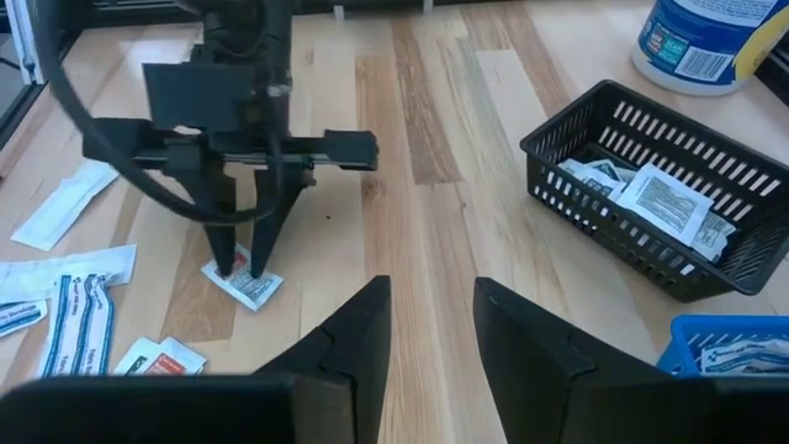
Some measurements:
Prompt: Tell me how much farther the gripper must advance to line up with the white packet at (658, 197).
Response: Still 17.6 centimetres.

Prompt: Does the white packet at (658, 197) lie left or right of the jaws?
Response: Should be right.

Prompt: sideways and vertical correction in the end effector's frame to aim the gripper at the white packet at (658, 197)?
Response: It's 17.7 centimetres to the right and 2.8 centimetres down.

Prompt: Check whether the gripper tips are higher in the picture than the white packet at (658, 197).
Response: No.

